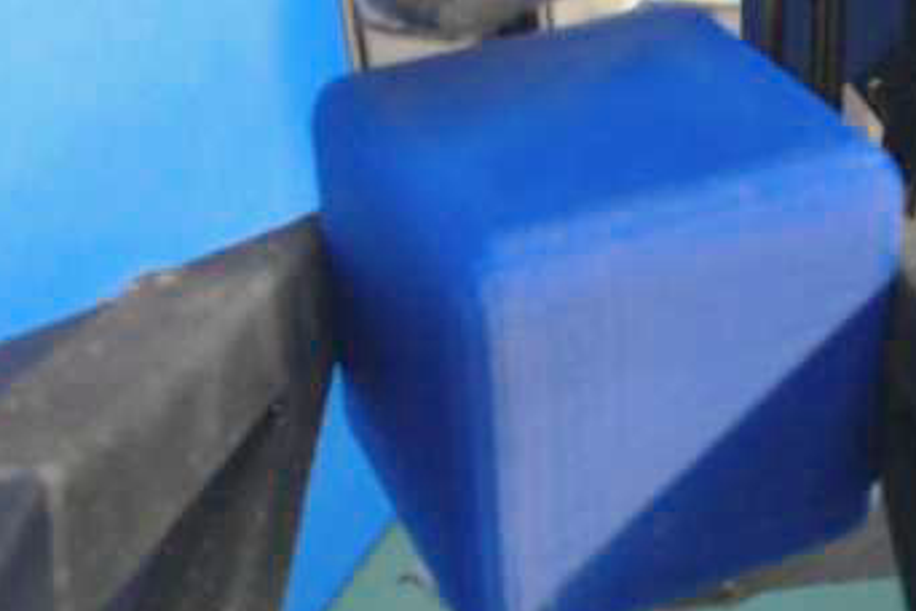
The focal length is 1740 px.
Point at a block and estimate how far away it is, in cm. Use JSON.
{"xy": [582, 304], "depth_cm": 12.6}
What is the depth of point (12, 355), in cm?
11.3
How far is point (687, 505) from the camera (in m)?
0.139
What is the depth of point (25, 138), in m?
0.471
